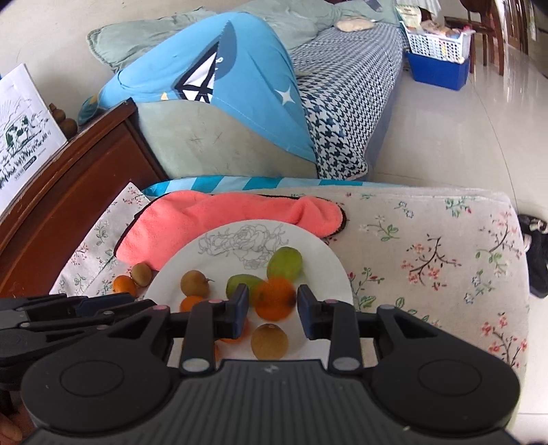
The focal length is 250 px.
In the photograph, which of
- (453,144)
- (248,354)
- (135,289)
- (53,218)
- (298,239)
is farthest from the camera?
(453,144)

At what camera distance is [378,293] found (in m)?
0.19

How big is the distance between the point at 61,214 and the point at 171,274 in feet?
0.84

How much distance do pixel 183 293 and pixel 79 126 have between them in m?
0.61

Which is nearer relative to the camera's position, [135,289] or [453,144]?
[135,289]

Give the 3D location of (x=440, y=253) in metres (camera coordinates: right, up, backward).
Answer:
(0.154, -0.021, -0.193)

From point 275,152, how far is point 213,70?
13.7 cm

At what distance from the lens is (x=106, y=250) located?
1.156ft

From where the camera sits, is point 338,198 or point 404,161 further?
point 404,161

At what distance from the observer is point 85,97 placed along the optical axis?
1.838 feet

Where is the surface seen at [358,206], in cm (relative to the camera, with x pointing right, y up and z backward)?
(9.5, 2.5, -26.3)

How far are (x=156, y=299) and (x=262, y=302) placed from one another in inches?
6.09

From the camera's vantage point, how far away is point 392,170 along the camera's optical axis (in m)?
0.76

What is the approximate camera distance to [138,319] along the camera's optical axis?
0.255 feet

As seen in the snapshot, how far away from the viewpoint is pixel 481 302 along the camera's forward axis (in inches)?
5.88

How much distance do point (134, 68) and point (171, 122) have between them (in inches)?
4.95

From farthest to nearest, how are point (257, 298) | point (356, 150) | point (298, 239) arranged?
point (356, 150) > point (298, 239) > point (257, 298)

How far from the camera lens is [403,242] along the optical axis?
216 millimetres

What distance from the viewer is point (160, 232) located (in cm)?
30.1

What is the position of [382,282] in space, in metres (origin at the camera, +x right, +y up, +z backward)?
(0.095, -0.044, -0.198)

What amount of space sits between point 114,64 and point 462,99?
5.190 feet

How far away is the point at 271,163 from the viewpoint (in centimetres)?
34.8

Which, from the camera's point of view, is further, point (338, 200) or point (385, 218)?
point (338, 200)
